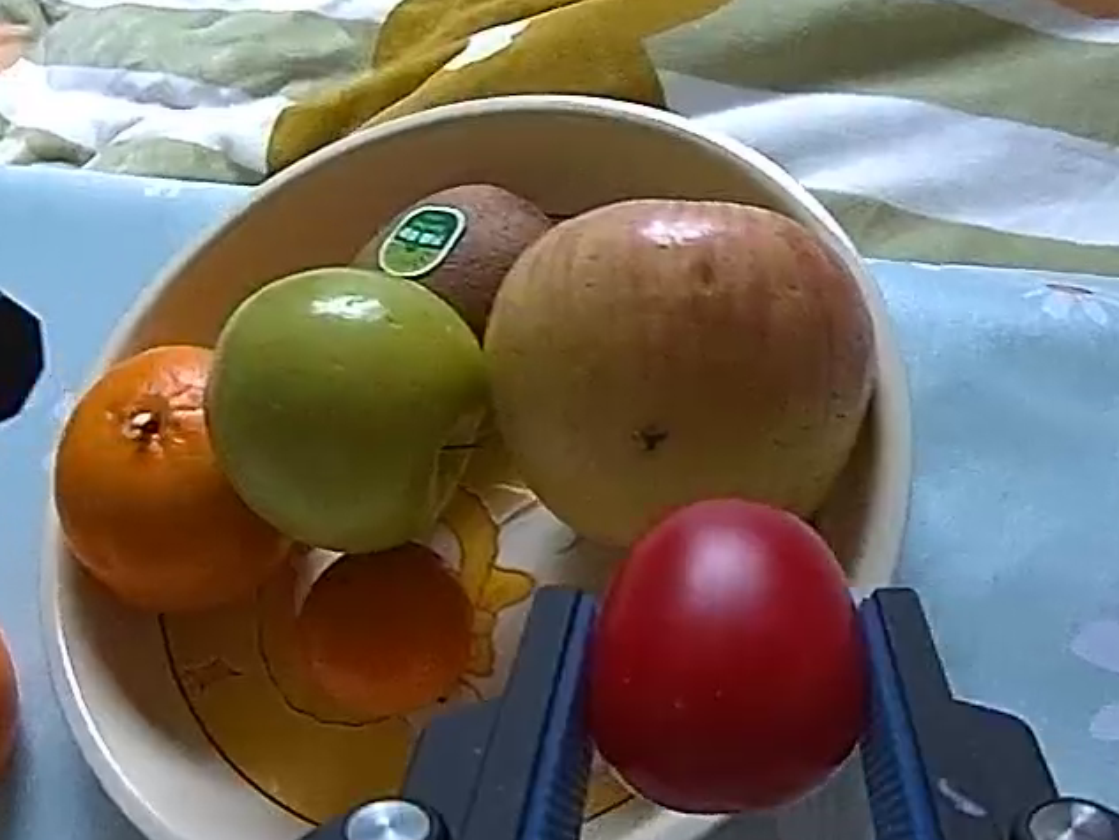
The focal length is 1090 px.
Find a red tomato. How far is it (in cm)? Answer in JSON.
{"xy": [729, 679], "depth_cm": 9.6}
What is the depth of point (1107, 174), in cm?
51.5
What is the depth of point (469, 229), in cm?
23.8
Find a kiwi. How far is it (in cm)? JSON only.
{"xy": [453, 241], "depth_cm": 23.5}
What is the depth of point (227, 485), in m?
0.205
